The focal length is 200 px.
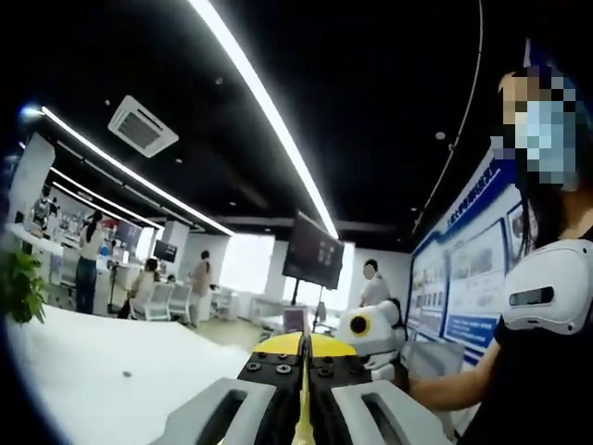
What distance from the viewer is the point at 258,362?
7.3 cm

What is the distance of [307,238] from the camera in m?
1.10

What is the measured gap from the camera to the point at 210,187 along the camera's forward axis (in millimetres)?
3218

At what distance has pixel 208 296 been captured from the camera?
4.00 meters

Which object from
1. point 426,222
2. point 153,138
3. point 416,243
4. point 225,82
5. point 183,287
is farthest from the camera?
point 416,243

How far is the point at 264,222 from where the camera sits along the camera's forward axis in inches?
182.83

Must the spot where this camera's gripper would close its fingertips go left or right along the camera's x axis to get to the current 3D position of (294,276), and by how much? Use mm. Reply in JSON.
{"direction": "left", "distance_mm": 61}

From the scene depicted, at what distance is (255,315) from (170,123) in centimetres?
453.1

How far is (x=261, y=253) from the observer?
18.307 feet

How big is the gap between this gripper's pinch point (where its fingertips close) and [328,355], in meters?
0.05

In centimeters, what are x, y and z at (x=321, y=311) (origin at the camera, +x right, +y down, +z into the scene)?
(16.2, 75.5, 207.9)

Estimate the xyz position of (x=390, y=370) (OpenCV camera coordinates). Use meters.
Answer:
(0.097, 0.147, 0.176)

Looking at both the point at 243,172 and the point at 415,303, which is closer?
the point at 243,172

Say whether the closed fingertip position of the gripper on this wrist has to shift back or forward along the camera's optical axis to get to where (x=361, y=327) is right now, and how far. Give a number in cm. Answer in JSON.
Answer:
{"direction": "forward", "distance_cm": 9.2}

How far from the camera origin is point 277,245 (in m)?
5.59

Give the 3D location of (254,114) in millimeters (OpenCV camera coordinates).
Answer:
(-515, -1268, 1590)

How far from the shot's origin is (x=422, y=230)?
11.713ft

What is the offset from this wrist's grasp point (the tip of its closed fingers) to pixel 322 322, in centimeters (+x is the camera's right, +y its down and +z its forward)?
(18.2, 80.9, 187.8)

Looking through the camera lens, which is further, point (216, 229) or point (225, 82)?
point (216, 229)

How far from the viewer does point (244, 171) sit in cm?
265.0

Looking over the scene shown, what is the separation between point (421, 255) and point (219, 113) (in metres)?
4.17

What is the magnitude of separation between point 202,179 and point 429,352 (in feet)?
12.39

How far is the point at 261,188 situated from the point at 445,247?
9.967ft

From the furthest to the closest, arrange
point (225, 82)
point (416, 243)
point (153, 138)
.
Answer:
point (416, 243)
point (153, 138)
point (225, 82)

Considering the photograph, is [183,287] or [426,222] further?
[426,222]

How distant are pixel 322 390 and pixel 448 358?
1500 millimetres

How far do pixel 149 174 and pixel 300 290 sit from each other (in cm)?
438.3
